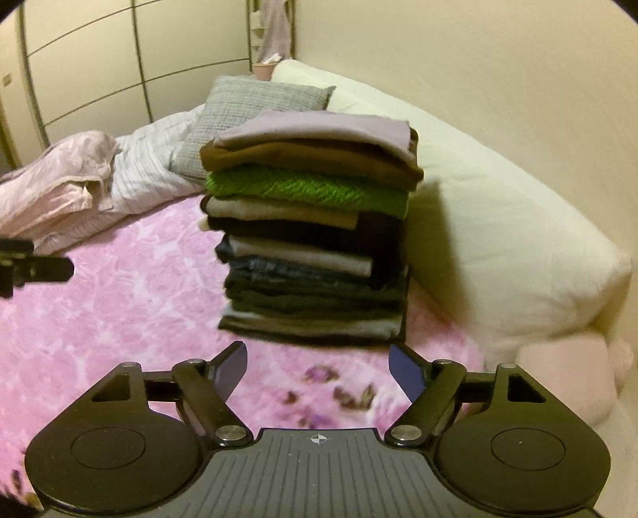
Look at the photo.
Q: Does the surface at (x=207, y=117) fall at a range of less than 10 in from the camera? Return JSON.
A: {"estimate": false}
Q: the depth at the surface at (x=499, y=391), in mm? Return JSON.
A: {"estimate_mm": 66}
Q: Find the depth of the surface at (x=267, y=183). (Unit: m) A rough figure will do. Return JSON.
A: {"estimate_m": 0.38}
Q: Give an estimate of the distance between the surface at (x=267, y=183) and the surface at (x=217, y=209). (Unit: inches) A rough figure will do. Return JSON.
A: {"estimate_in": 4}
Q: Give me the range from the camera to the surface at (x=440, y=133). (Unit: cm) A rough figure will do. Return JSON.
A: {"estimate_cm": 59}
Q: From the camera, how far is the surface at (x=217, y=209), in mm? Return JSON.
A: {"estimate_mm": 422}
